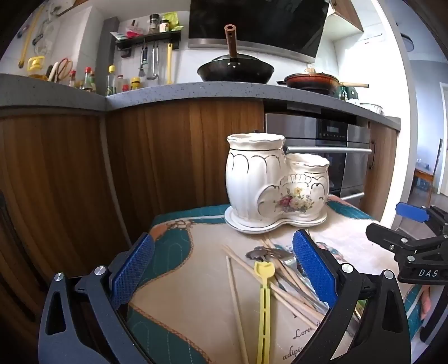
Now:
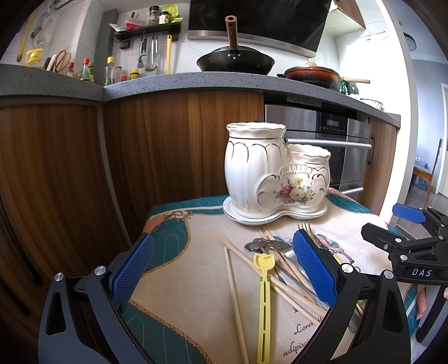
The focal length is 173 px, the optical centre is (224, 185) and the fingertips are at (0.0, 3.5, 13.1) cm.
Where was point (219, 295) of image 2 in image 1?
[220, 303]
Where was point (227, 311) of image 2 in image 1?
[229, 317]
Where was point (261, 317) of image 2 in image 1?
[261, 322]
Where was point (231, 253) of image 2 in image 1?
[233, 261]
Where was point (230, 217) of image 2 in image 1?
[231, 226]
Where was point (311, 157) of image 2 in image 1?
[310, 167]
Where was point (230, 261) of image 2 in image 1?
[232, 269]
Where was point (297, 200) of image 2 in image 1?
[297, 209]
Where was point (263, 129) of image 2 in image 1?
[263, 141]
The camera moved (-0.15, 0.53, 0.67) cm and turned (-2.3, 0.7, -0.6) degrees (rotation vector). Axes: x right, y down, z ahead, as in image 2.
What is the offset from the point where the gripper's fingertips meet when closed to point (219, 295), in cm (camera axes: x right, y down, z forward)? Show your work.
In image 1: (220, 303)
Lens distortion: too large to triangulate
Depth by eye ≈ 15.0 cm
Right of the camera ≈ -0.5 cm
Down from the camera ≈ 11.3 cm
From the fingertips = (right, down, depth) - fingertips = (-0.5, 11.3, 15.0) - (0.0, 3.5, 13.1) = (-0.5, 7.8, 1.9) cm
Between the fingers? no
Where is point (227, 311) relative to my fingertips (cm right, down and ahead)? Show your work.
In image 1: (229, 317)
Lens distortion: too large to triangulate
Depth by eye ≈ 13.2 cm
Right of the camera ≈ 0.3 cm
Down from the camera ≈ 12.0 cm
From the fingertips = (right, down, depth) - fingertips = (0.3, 12.0, 13.2) - (0.0, 3.5, 13.1) = (0.3, 8.5, 0.1) cm
Between the fingers? no
